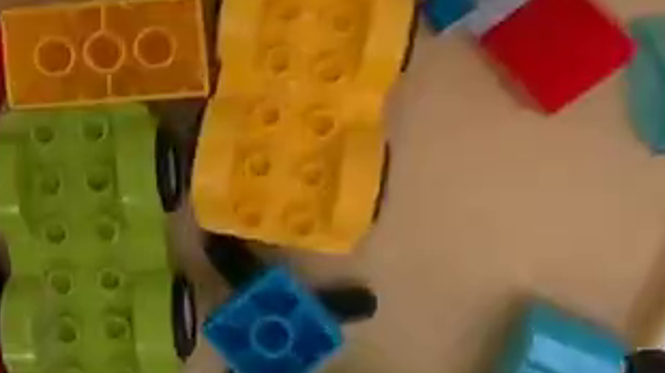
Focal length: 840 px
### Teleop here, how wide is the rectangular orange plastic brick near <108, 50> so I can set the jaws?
I'd put it at 32 millimetres.

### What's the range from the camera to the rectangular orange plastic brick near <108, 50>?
The camera is 264 millimetres from the rectangular orange plastic brick near <108, 50>.

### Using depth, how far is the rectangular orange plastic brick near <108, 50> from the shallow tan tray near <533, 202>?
146 millimetres

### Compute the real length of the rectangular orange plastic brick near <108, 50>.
That's around 65 millimetres.

